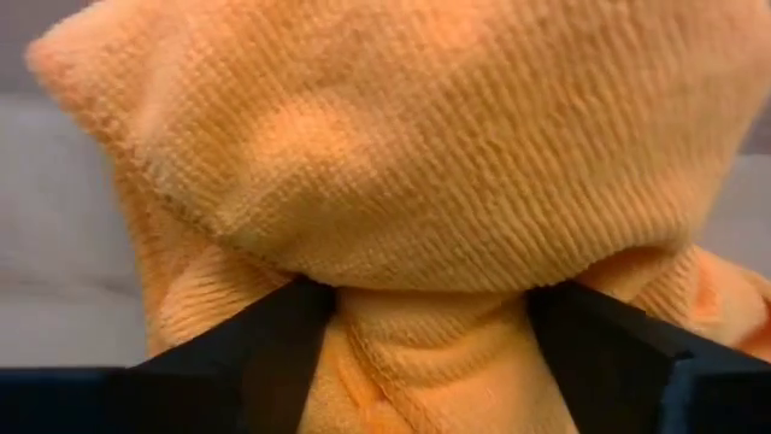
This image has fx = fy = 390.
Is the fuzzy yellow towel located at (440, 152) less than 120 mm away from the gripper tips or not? Yes.
